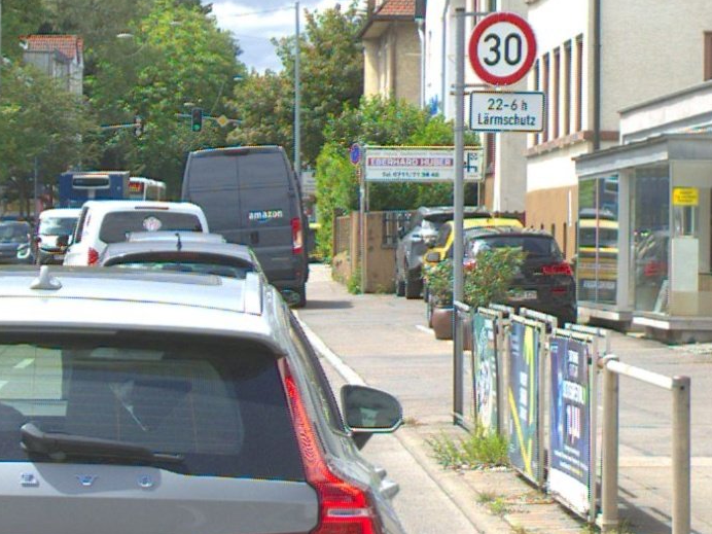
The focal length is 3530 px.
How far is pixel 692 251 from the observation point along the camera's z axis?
41680 millimetres

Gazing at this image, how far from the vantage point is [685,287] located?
47439mm

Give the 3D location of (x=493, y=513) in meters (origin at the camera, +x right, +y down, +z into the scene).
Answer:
(0.76, 1.37, 19.65)

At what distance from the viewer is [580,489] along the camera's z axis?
19.3 m

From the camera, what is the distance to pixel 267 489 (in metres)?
7.60

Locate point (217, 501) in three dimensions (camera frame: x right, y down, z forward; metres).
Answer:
(-0.30, 0.50, 7.57)

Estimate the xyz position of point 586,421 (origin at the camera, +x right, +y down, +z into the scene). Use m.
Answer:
(1.26, 0.84, 19.28)

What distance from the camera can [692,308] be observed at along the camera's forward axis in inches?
1644

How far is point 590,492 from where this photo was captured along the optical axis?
19263mm

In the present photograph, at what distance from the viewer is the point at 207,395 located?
30.3 ft

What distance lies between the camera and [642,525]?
56.5 ft

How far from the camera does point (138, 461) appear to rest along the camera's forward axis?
927cm

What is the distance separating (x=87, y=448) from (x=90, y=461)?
0.31 ft
